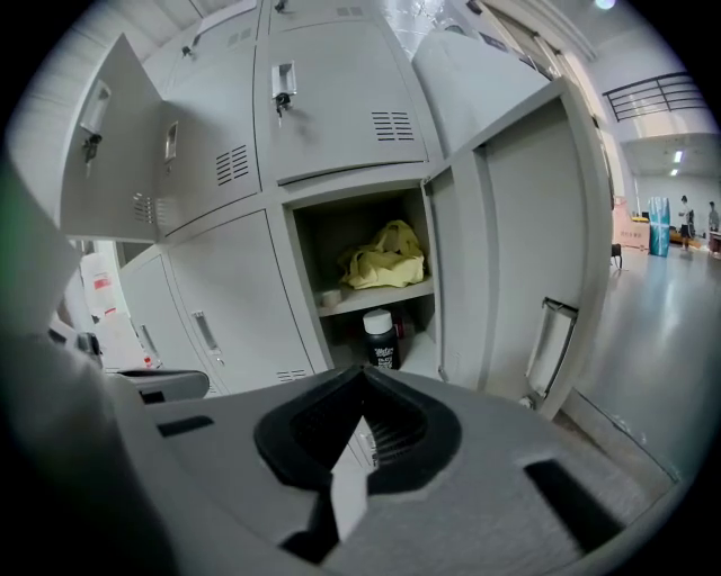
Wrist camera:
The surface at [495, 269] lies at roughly 15.6 cm from the camera.
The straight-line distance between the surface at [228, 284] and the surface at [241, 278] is 3.4 cm.
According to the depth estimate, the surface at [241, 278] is 26.8 cm from the camera.
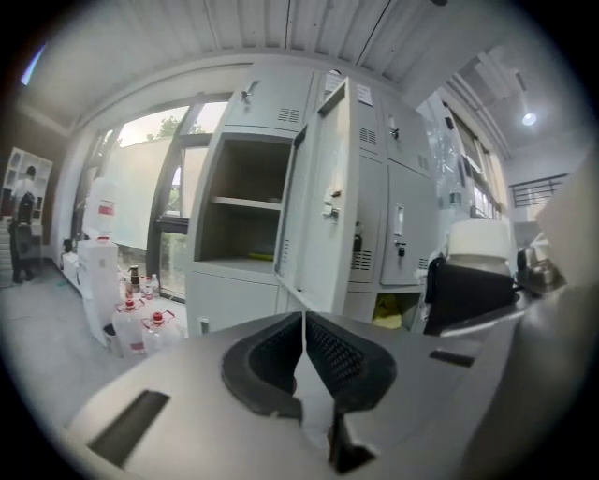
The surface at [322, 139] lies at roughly 25.1 cm from the camera.
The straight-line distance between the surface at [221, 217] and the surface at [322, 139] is 44.8 cm.
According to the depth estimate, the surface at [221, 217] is 50.0 cm from the camera.
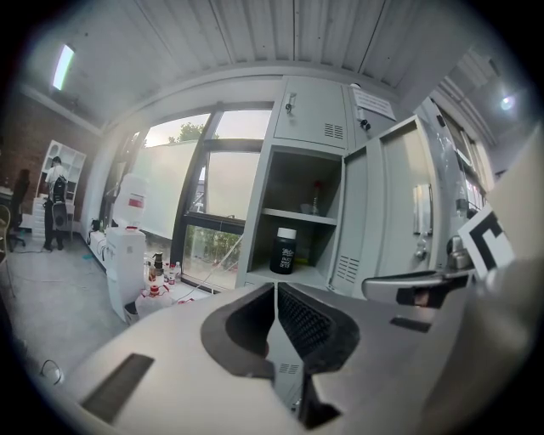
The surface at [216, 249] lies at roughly 117.8 cm from the camera.
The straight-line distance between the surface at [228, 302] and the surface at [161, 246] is 180.3 cm.
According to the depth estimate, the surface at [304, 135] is 39.2 cm from the camera.
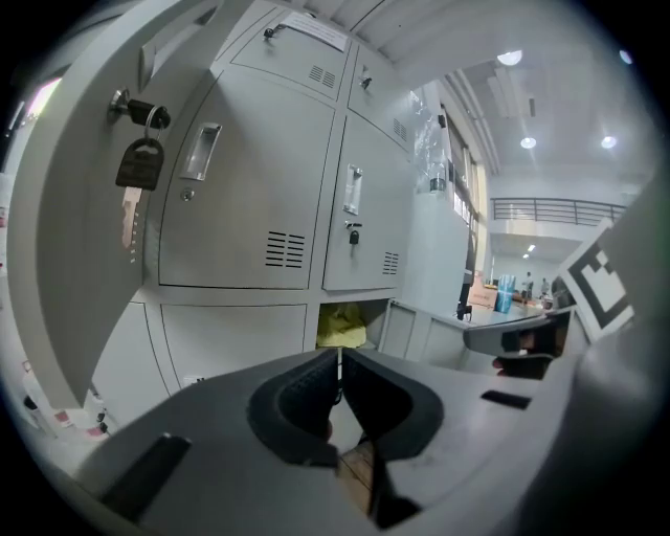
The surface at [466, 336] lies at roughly 15.3 cm from the camera.
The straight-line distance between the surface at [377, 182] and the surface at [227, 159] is 32.7 cm.
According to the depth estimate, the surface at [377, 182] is 36.2 cm from the camera.
